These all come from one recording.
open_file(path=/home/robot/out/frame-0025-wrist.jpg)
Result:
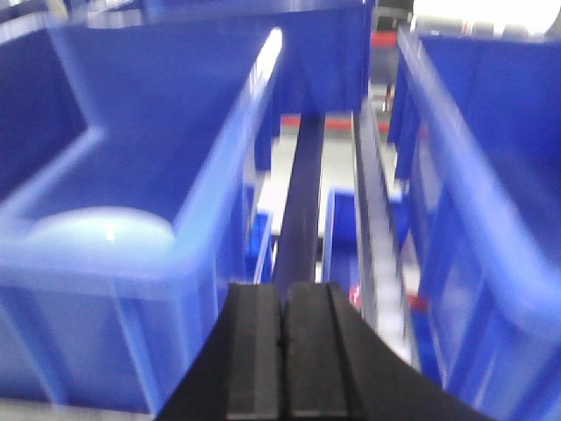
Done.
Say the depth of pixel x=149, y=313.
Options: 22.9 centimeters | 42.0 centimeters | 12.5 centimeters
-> 22.9 centimeters
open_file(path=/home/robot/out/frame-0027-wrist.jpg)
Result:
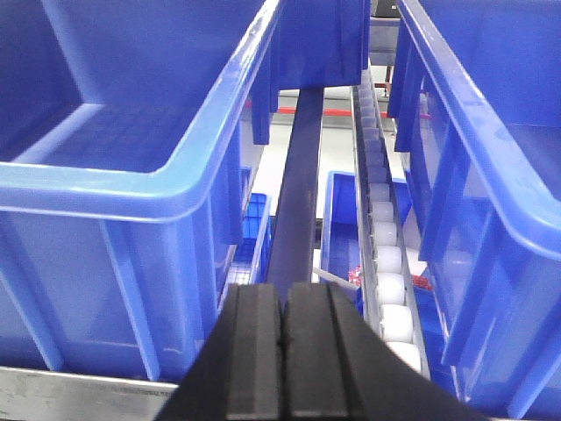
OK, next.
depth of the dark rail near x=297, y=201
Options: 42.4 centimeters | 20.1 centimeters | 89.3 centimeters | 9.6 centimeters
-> 42.4 centimeters
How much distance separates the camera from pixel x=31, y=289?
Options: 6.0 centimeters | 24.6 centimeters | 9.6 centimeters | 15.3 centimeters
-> 24.6 centimeters
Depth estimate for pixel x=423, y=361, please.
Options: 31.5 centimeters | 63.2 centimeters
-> 31.5 centimeters
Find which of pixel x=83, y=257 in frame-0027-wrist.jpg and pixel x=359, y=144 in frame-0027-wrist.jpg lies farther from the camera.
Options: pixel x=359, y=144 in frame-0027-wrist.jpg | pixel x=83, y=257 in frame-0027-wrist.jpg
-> pixel x=359, y=144 in frame-0027-wrist.jpg
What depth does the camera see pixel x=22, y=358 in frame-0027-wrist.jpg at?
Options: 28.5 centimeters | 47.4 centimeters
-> 28.5 centimeters
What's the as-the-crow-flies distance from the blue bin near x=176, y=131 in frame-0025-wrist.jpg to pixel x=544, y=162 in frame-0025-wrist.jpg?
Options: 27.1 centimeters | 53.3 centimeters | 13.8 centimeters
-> 53.3 centimeters
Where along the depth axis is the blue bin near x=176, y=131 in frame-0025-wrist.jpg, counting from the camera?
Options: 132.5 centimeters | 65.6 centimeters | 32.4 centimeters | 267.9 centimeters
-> 65.6 centimeters
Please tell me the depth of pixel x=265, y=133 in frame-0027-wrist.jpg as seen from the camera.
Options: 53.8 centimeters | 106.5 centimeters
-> 53.8 centimeters
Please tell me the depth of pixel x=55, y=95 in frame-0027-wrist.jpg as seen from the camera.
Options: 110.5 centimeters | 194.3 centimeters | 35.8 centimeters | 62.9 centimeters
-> 62.9 centimeters
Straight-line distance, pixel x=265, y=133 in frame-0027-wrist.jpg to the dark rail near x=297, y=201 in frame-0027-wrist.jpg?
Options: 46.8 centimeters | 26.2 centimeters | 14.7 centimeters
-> 14.7 centimeters
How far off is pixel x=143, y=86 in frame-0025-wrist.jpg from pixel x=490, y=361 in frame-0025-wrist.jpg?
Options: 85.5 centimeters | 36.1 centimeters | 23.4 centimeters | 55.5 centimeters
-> 55.5 centimeters
